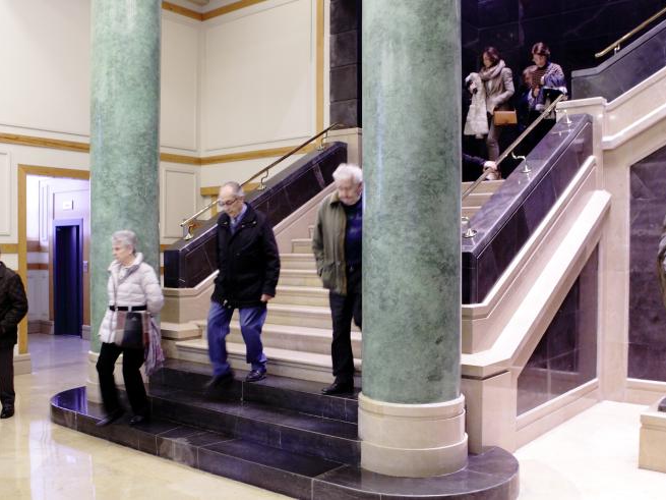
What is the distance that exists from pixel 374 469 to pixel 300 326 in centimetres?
245

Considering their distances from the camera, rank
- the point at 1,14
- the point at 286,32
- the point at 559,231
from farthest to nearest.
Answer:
1. the point at 286,32
2. the point at 1,14
3. the point at 559,231

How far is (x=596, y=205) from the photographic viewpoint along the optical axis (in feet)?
22.0

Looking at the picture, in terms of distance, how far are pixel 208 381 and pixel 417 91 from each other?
2.99m

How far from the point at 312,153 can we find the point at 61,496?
5539 mm

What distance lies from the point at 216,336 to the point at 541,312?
250 cm

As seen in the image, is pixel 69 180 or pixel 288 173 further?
pixel 69 180

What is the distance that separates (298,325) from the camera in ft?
21.9

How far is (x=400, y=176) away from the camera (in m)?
4.24

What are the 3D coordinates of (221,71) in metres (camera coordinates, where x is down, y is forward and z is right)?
(-2.72, 11.04, -1.71)

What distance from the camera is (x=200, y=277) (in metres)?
7.09

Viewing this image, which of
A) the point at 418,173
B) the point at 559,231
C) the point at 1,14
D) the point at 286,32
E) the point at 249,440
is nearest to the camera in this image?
the point at 418,173

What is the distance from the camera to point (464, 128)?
31.1 ft

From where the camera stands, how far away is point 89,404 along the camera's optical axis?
20.3ft

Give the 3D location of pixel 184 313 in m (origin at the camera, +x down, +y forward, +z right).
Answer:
(0.60, 6.89, -1.41)

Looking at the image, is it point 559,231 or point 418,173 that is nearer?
point 418,173

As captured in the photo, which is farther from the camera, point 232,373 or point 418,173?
point 232,373

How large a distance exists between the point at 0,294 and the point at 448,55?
4362 millimetres

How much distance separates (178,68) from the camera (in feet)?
35.6

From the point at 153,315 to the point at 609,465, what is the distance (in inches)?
137

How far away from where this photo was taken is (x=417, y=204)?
4.22 metres

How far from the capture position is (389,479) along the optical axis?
4216 mm

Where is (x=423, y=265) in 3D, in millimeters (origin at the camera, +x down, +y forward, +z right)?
(89, 4243, 528)
